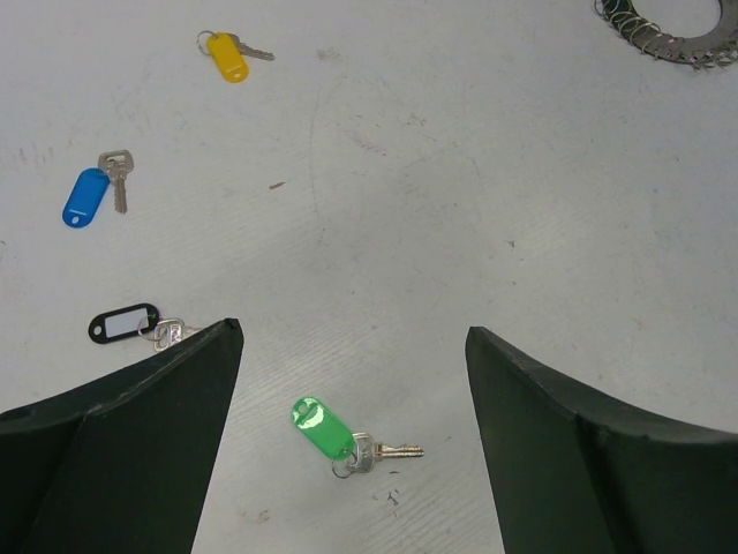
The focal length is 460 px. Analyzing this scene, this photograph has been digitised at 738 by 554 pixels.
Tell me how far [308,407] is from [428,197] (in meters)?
0.180

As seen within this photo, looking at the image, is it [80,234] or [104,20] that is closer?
[80,234]

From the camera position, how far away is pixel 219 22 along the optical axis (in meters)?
0.389

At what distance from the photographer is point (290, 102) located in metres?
0.371

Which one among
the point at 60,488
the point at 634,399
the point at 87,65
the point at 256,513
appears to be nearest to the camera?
the point at 60,488

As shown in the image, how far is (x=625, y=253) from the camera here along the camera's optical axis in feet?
1.140

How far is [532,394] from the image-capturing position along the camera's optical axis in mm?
90

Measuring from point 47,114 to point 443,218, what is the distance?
1.063 ft

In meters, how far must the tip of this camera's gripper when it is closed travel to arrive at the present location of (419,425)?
0.181

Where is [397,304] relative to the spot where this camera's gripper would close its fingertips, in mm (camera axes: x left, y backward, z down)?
(-27, -179, -1)

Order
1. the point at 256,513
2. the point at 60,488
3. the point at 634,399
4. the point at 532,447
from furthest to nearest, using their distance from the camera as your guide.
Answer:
the point at 634,399, the point at 256,513, the point at 532,447, the point at 60,488

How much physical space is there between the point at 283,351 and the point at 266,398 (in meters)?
0.033

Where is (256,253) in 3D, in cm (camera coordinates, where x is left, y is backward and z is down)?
(8.1, -33.4, -2.1)

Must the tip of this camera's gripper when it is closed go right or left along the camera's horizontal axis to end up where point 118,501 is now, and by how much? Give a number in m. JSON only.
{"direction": "left", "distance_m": 0.039}

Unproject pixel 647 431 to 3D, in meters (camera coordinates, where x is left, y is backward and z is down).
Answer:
(-0.042, -0.066, 0.022)

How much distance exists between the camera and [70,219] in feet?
1.089

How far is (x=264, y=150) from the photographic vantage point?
357 millimetres

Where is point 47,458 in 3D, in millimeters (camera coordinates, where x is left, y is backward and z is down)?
(44, -62, 24)

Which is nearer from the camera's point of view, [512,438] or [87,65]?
[512,438]

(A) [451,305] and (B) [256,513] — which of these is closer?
(B) [256,513]

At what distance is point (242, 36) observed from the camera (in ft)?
1.267

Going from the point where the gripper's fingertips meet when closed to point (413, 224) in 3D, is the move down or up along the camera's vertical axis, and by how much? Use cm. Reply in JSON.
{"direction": "up", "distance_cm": 6.1}

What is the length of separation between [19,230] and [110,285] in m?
0.083

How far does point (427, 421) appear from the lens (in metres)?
0.307

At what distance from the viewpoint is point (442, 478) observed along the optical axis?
0.298 m

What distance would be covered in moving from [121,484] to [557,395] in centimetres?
8.3

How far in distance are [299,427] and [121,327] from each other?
141 millimetres
